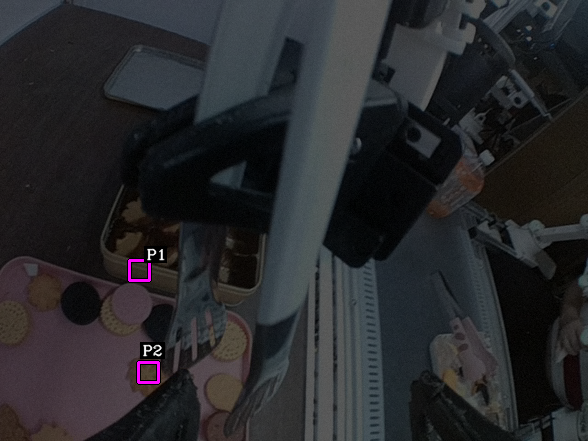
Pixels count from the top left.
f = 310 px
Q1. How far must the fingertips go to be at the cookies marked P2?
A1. ~25.9 centimeters

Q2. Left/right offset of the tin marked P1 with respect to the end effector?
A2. 17.1 centimeters left

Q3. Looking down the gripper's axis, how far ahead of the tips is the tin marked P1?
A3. ~18.0 centimeters

